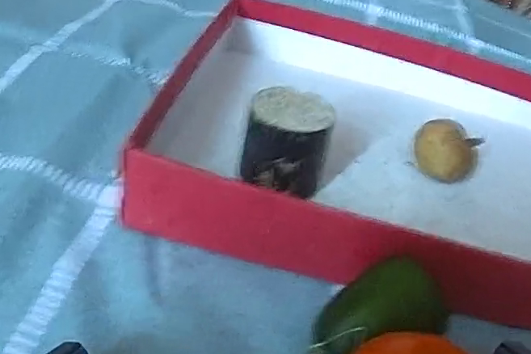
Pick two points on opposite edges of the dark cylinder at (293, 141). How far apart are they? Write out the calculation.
Actual span ≈ 3.2 cm
Endpoints: (246, 128), (325, 150)
Span in pixels = sqrt((325 - 246)^2 + (150 - 128)^2) = 82 px
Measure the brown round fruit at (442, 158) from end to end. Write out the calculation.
Actual span ≈ 2.9 cm
Endpoints: (434, 179), (456, 122)
Span in pixels = sqrt((456 - 434)^2 + (179 - 122)^2) = 61 px
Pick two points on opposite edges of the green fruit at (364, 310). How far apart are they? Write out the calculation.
Actual span ≈ 4.1 cm
Endpoints: (313, 326), (439, 288)
Span in pixels = sqrt((439 - 313)^2 + (326 - 288)^2) = 132 px
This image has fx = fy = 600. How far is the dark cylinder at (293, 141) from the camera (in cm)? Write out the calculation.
Distance = focal length * actual span / span in pixels = 600 * 3.2 / 82 = 23.4 cm
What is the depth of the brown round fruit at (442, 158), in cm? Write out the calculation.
Distance = focal length * actual span / span in pixels = 600 * 2.9 / 61 = 28.5 cm
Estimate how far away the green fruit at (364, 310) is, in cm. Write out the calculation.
Distance = focal length * actual span / span in pixels = 600 * 4.1 / 132 = 18.6 cm
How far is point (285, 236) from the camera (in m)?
0.20
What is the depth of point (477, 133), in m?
0.34
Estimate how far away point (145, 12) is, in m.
0.38
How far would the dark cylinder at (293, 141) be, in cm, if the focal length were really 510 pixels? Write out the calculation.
Distance = focal length * actual span / span in pixels = 510 * 3.2 / 82 = 19.9 cm
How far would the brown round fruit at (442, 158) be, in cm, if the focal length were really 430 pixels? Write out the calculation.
Distance = focal length * actual span / span in pixels = 430 * 2.9 / 61 = 20.4 cm
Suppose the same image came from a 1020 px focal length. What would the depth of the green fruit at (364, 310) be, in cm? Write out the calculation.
Distance = focal length * actual span / span in pixels = 1020 * 4.1 / 132 = 31.7 cm
